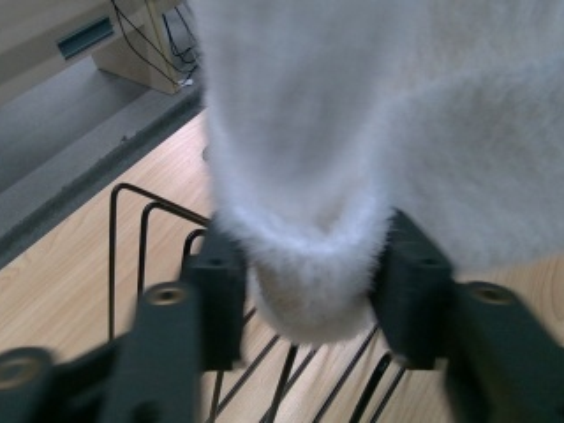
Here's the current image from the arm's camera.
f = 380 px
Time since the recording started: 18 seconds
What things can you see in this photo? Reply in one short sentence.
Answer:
A fuzzy cloth-like item, a dark gripper, a black wire rack, a wood-grain surface and some cables.
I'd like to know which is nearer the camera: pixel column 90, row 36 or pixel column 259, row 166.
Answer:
pixel column 259, row 166
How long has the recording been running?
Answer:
18 seconds
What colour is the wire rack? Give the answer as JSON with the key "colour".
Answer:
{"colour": "black"}
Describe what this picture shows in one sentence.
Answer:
A dark gripper holds a soft, fuzzy item above a black wire rack on a wood-grain surface.
